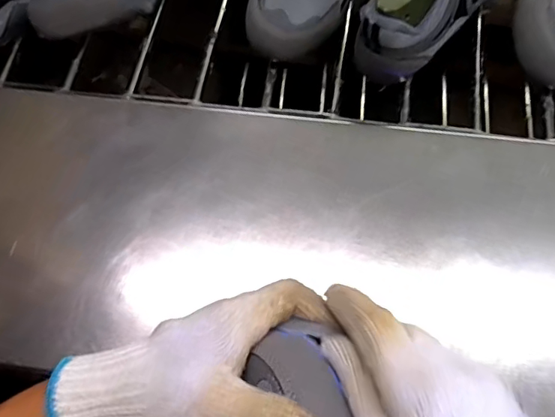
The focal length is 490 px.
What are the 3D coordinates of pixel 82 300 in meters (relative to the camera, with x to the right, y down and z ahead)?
(-0.154, 0.071, 0.409)

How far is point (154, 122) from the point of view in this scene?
0.453 meters

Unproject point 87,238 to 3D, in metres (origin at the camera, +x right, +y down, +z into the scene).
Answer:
(-0.157, 0.022, 0.422)

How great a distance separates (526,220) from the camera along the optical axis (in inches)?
15.62

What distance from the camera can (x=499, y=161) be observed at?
40.7 centimetres

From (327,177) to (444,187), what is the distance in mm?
99

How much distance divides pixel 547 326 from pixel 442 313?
80 mm

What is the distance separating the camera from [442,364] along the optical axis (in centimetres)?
26.0

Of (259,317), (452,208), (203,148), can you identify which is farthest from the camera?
(203,148)

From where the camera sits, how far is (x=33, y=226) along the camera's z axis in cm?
42.7

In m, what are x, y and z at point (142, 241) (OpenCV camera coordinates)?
(-0.111, 0.025, 0.419)

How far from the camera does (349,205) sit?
415mm

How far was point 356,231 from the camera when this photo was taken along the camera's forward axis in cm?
40.9

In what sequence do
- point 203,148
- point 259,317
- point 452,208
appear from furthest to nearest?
point 203,148 → point 452,208 → point 259,317

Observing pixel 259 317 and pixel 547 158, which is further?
pixel 547 158

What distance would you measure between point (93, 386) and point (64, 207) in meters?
0.189

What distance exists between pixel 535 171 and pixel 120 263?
35.6cm

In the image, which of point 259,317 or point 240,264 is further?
point 240,264

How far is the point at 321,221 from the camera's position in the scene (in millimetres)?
415

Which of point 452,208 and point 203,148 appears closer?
point 452,208

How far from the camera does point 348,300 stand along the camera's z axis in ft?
0.978

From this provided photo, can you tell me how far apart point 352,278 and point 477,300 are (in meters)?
0.098

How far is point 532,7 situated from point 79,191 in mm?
454
